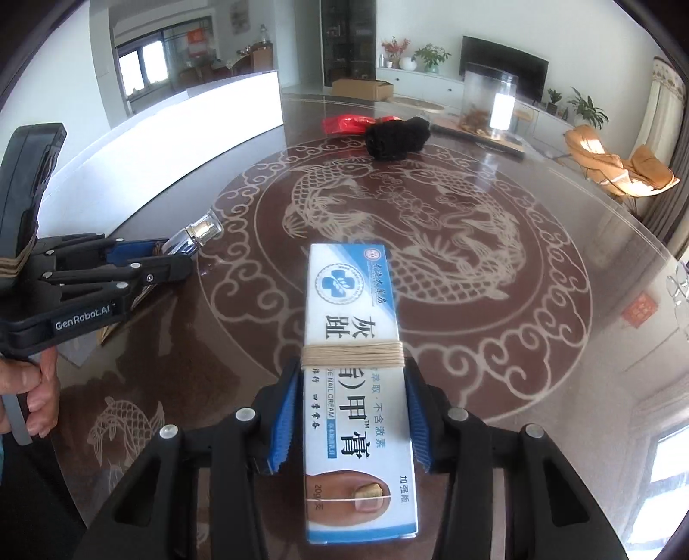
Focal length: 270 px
Which is at a greater distance from the camera, the surface at 341,107 or the surface at 200,241? Answer: The surface at 341,107.
Could you estimate how far the surface at 262,406 is from the camera? No need to be exact. Spell it out. Answer: Eight centimetres.
the camera and the surface at 335,381 more than 5 centimetres apart? Answer: Yep.
what depth is the surface at 333,409 at
No need to be exact. Spell it out. Answer: Nine centimetres.
How far off is the surface at 392,79 from whoever took this picture? No need to be exact. Spell it out. Answer: Two hundred eighteen centimetres.
Tell me the distance between the surface at 341,107 and the surface at 200,241. No need to be exact. Spell it out. Answer: Forty-three centimetres.
Between the surface at 384,430 and the surface at 333,409, how far is it? No need to be exact. Spell it out. Answer: Two centimetres.
Camera distance of the surface at 384,430? No need to be exact. Spell it out. Answer: Nine centimetres.
